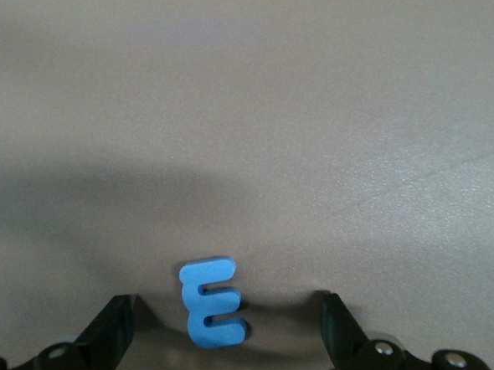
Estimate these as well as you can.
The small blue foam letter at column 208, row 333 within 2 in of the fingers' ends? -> Yes
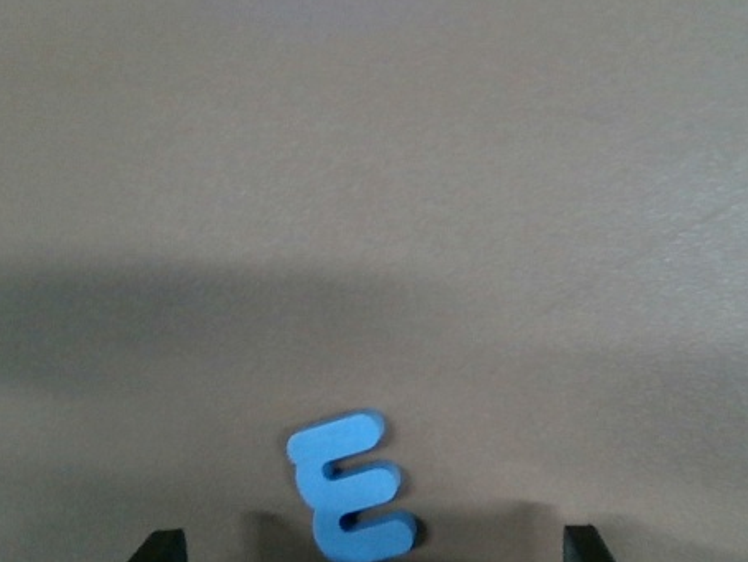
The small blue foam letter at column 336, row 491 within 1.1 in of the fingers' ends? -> Yes
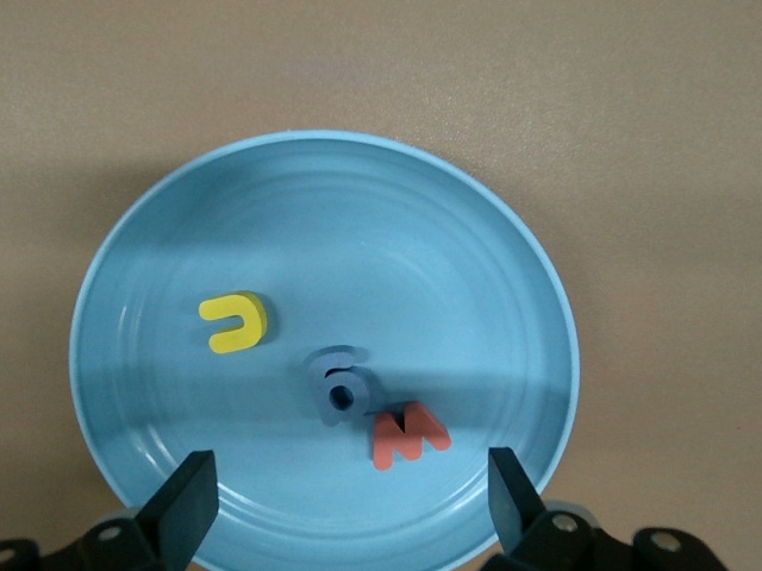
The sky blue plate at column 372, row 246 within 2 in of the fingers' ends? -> No
